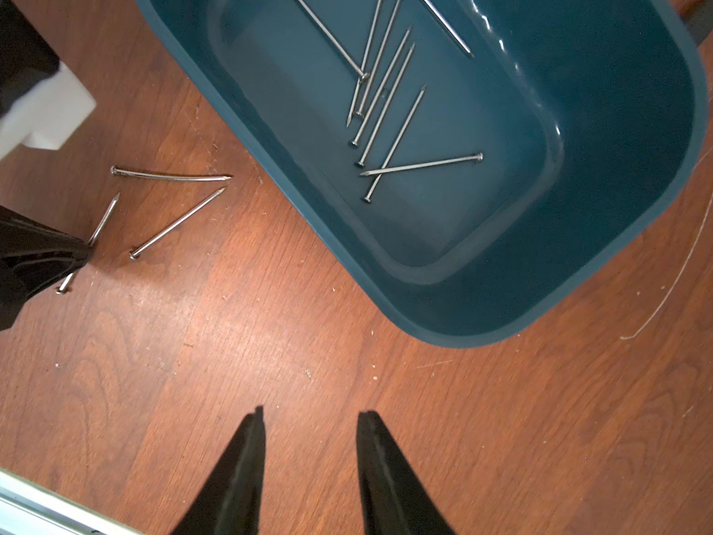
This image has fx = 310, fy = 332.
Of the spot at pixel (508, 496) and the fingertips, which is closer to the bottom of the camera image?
the spot at pixel (508, 496)

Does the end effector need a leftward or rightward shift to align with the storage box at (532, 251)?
right

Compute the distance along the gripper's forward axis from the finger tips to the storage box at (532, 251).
roughly 8.7 cm

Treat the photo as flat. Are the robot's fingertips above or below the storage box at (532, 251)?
below

